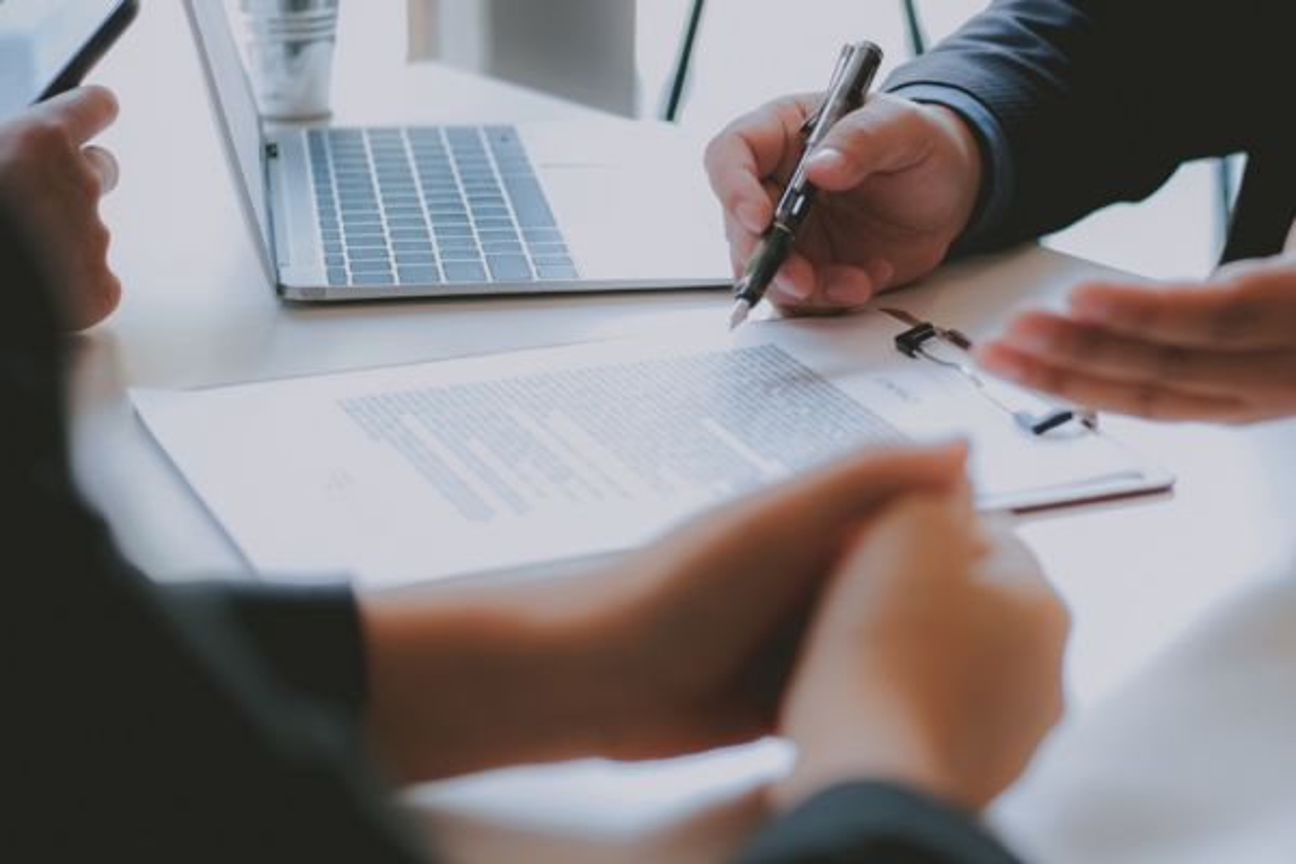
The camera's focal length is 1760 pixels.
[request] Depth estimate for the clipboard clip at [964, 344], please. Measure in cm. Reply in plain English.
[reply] Its depth is about 60.3cm.
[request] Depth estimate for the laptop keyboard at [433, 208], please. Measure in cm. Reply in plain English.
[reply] Its depth is about 70.3cm.
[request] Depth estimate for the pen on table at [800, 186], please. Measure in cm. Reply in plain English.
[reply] Its depth is about 63.5cm.
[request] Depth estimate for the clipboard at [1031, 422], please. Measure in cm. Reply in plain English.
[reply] Its depth is about 54.9cm.
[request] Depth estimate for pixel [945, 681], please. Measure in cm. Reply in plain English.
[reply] Its depth is about 42.2cm.
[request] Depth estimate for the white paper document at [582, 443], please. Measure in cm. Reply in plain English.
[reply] Its depth is about 52.6cm.
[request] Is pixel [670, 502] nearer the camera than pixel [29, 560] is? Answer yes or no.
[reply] no
